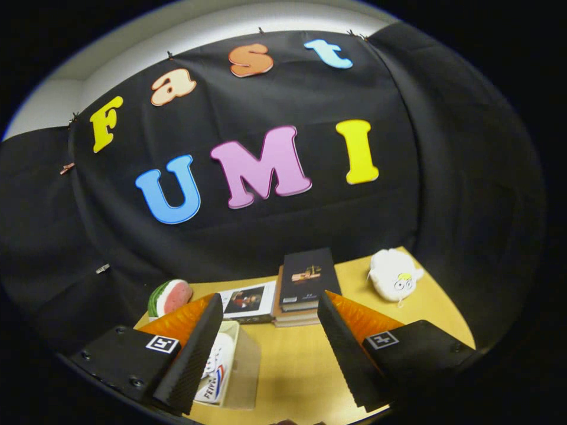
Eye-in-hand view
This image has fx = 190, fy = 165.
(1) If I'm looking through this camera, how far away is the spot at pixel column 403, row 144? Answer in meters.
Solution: It's roughly 0.762 meters from the lens.
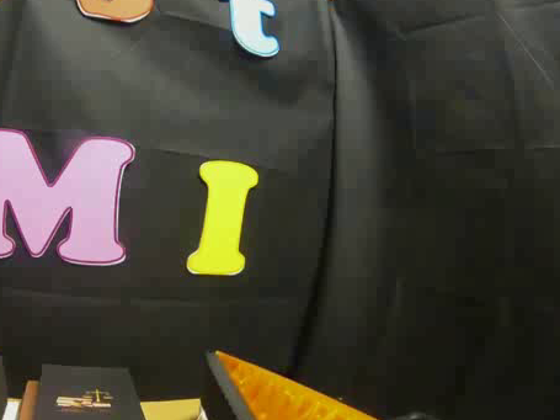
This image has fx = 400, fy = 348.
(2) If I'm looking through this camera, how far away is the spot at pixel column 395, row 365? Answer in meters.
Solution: It's roughly 1.076 meters from the lens.
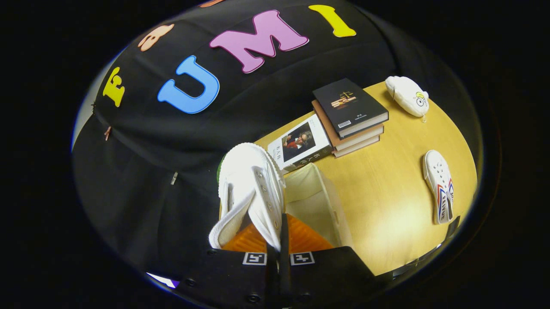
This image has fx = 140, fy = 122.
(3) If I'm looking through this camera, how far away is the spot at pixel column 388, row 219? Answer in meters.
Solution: It's roughly 0.258 meters from the lens.
